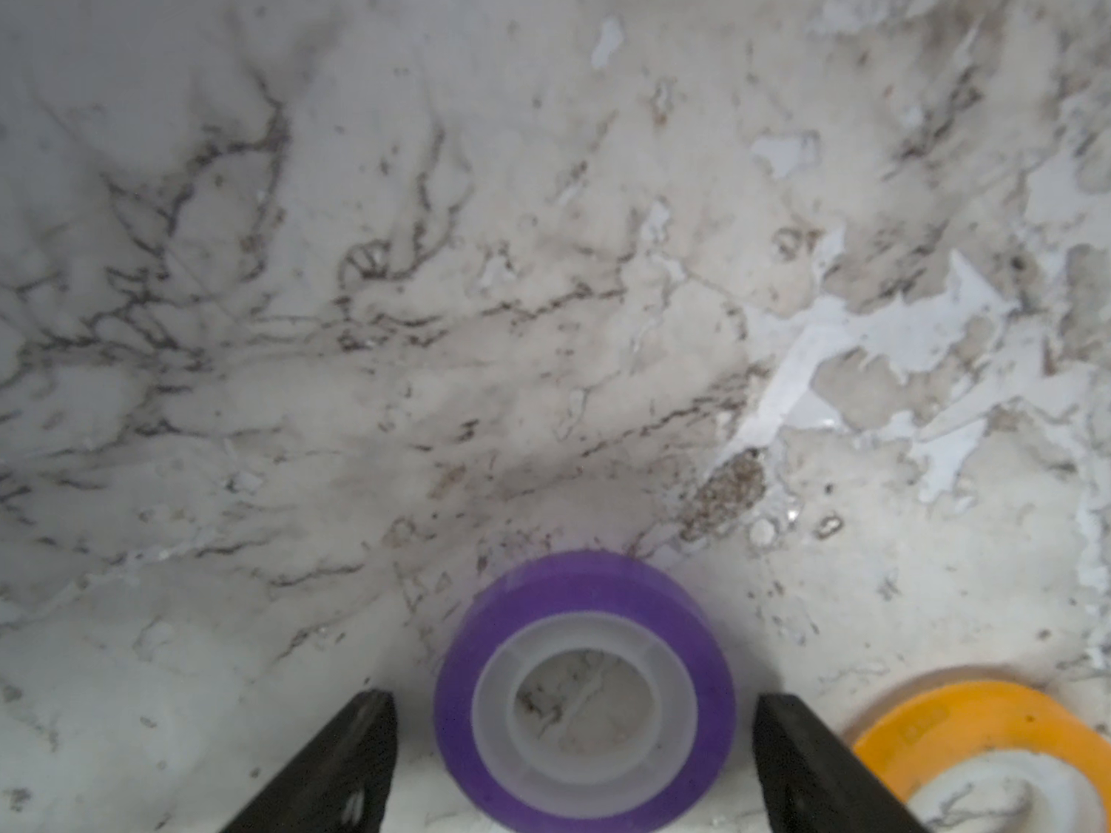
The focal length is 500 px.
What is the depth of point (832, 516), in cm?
8.8
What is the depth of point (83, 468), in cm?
8.6
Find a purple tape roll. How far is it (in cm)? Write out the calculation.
Pixel: (578, 600)
Edges: (448, 767), (712, 637)
Apparent size = √((712 − 448)² + (767 − 637)²) = 294 px
True size ≈ 5.3 cm
Depth = focal length × true size ÷ apparent size = 500 × 5.3 ÷ 294 = 9.0 cm
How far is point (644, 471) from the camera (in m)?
0.087
